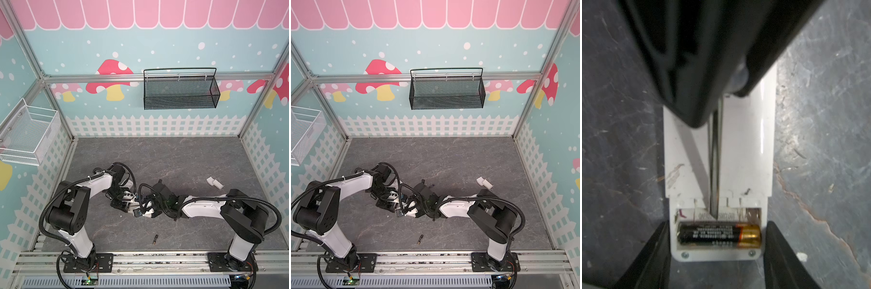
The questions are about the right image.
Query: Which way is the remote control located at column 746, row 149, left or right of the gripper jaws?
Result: right
